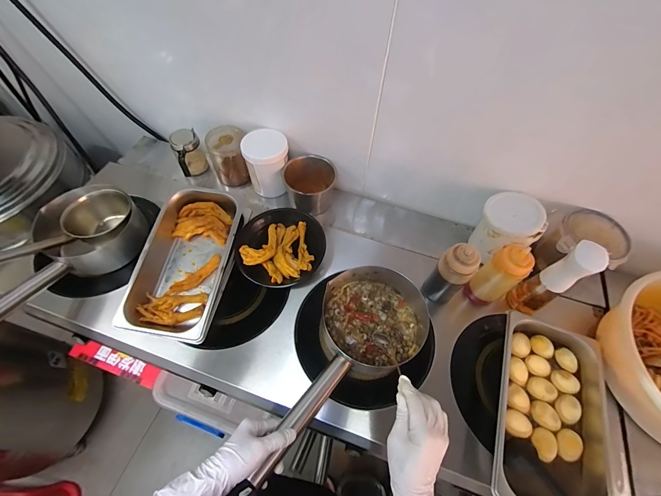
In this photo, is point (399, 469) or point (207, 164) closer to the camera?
point (399, 469)

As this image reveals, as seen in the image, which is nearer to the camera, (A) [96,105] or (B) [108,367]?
(B) [108,367]

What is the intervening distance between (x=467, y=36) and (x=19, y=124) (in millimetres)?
1342

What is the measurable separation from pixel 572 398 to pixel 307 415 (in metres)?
0.498

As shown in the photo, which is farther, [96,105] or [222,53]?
[222,53]

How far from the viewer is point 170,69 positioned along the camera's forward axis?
1.123 m

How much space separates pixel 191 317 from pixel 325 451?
546mm

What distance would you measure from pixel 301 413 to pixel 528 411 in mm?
415

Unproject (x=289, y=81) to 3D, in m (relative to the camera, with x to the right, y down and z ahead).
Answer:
(-0.187, -0.754, 1.373)

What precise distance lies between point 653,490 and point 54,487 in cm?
183.1

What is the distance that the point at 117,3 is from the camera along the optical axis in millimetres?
959

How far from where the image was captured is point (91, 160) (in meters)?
1.092

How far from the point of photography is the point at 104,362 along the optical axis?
896mm

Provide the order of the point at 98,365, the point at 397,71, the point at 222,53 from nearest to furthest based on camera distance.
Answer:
the point at 397,71 → the point at 98,365 → the point at 222,53

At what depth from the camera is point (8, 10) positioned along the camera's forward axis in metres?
0.830

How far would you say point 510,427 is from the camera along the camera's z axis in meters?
0.537

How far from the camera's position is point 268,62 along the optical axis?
132.8 centimetres

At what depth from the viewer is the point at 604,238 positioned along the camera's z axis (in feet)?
2.119

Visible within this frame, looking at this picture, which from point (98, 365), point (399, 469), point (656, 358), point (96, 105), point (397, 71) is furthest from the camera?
point (96, 105)

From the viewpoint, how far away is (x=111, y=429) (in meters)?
1.256

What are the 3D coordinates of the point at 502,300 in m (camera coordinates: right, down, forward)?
(0.407, 0.125, 0.717)

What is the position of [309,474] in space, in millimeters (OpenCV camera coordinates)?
(-60, 640, 860)

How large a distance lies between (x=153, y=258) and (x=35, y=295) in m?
0.232
